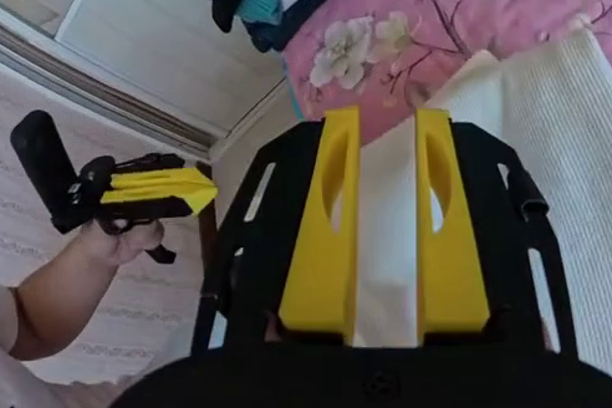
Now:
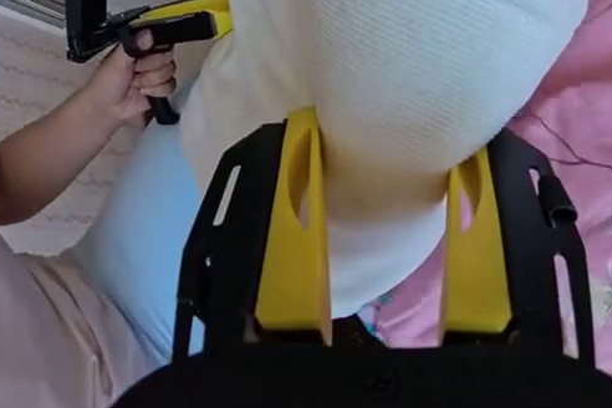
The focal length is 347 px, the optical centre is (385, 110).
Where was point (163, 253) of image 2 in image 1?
hidden
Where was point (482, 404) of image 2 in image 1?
on the gripper
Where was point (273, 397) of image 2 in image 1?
on the gripper
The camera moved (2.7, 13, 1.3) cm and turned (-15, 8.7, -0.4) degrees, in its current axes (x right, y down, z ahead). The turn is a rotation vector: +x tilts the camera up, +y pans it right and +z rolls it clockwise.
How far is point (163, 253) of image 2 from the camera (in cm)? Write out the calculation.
Same point in image 1: hidden, so can't triangulate
Depth: about 44.7 cm
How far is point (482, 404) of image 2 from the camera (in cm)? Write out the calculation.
Same point in image 1: it moves with the camera, so can't triangulate
Depth: about 4.1 cm
